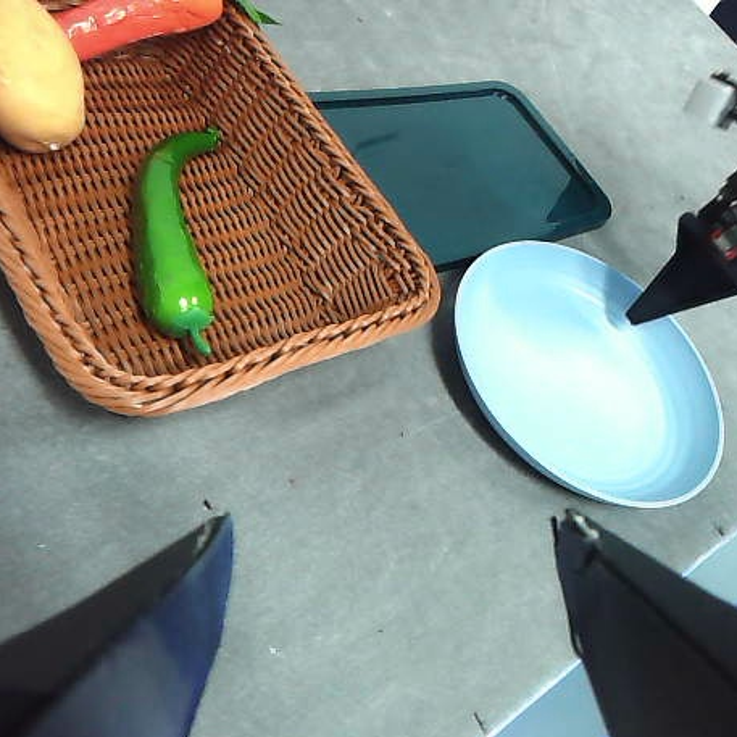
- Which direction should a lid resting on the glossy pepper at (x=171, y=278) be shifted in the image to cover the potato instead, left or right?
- left
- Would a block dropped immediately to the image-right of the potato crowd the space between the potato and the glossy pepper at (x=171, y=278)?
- yes
